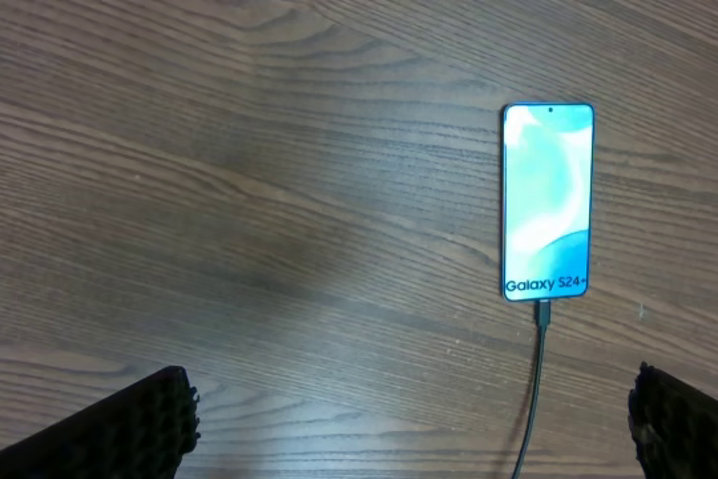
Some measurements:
The lateral move that lines the hand up with the phone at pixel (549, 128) is 11.6cm right.
In the end effector frame, the vertical misalignment between the approach axis and the phone is 0.3cm up.
